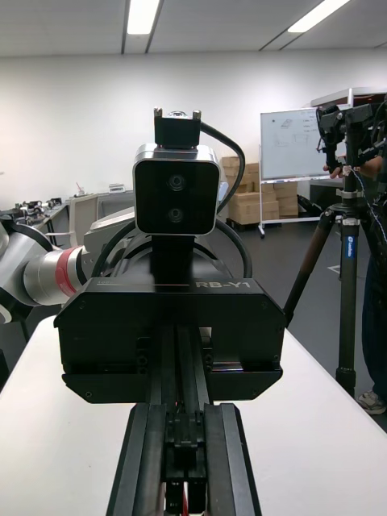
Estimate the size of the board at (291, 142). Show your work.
Actual span ≈ 87.8 cm
Edge pixels: (289, 112), (294, 178)
Span in the image = √((294 − 289)² + (178 − 112)²) = 66 px
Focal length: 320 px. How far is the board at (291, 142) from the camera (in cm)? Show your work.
Depth = focal length × actual span / span in the image = 320 × 87.8 / 66 = 425.7 cm
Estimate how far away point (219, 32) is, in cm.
425.8
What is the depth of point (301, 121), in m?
4.272
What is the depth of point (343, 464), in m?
0.482
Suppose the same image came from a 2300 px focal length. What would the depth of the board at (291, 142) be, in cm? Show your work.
Depth = focal length × actual span / span in the image = 2300 × 87.8 / 66 = 3059.7 cm
